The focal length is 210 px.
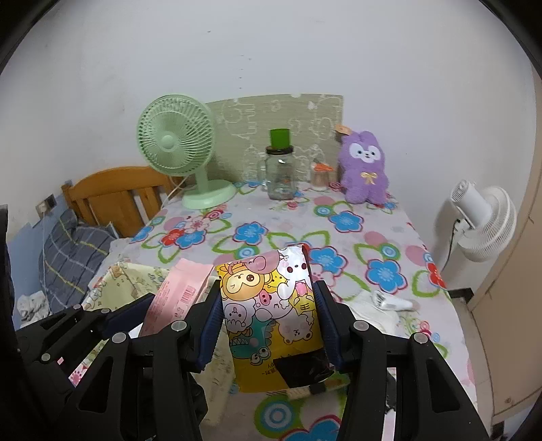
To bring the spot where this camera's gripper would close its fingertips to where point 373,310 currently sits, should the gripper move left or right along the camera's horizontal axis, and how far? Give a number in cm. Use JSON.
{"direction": "right", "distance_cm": 12.3}

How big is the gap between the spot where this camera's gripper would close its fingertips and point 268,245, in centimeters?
28.2

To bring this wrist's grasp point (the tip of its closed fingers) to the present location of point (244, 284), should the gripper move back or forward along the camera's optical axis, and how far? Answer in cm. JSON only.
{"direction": "back", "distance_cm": 2.7}

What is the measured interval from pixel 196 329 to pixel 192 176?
0.73 m

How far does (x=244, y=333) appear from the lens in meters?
0.09

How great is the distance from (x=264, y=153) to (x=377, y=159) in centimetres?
34.6

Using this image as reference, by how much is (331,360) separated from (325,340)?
0.01 meters

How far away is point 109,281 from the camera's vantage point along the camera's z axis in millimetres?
228

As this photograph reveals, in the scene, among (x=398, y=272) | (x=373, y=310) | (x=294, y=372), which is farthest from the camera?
(x=398, y=272)

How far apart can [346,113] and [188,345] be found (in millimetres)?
652

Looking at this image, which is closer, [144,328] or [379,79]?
[144,328]

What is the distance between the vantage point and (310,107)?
52.7cm

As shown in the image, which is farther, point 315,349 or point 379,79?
point 379,79

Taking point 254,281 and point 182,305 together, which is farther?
point 182,305

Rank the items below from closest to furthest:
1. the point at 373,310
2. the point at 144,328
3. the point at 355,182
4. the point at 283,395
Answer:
the point at 144,328, the point at 283,395, the point at 373,310, the point at 355,182

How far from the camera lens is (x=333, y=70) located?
0.44 m

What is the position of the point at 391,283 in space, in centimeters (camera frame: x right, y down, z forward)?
(20.6, 8.6, 30.2)

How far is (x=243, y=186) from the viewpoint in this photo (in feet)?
2.17

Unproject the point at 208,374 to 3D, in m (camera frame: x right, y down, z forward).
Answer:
(-0.050, 0.117, 0.139)

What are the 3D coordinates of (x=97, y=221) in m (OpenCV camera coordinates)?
(-0.987, -0.066, 0.897)

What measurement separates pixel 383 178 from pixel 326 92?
29.7cm

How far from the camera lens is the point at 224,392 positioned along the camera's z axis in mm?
168

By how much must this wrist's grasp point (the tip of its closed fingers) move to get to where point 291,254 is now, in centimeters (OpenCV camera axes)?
(1.1, -2.5, -2.0)

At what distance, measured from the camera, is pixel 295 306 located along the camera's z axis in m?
0.10

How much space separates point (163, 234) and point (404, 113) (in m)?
0.78

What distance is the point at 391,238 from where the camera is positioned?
39.4 centimetres

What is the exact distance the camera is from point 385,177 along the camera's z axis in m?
0.49
